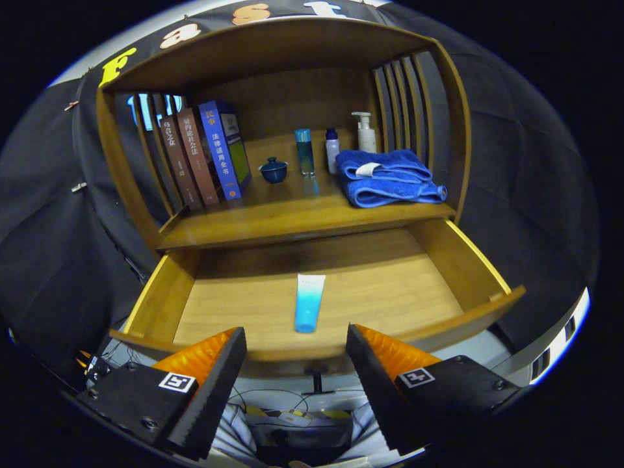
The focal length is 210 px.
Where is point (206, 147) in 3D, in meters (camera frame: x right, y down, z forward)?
(-0.227, -0.222, 0.392)

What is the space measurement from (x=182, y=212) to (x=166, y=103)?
325mm

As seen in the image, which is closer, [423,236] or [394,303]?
[394,303]

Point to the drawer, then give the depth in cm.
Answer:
[329, 286], 36.0 cm

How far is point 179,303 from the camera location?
31.5 centimetres

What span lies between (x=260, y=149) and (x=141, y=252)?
1078mm

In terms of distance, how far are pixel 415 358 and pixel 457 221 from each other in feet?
1.062

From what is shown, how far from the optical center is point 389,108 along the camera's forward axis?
471 mm

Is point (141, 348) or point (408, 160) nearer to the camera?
point (141, 348)

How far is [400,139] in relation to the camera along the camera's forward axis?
45.6 centimetres

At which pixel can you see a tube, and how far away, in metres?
(309, 302), 0.320 metres

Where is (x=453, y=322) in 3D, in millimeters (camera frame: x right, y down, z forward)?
(140, 94, 155)

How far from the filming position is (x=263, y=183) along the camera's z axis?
1.747 ft

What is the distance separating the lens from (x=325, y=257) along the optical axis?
1.400 ft

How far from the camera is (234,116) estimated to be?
0.451 m

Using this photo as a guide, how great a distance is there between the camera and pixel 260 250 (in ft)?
1.512

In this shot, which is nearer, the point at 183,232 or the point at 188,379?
the point at 188,379

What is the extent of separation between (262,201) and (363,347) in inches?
14.91

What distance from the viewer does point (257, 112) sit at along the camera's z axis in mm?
485
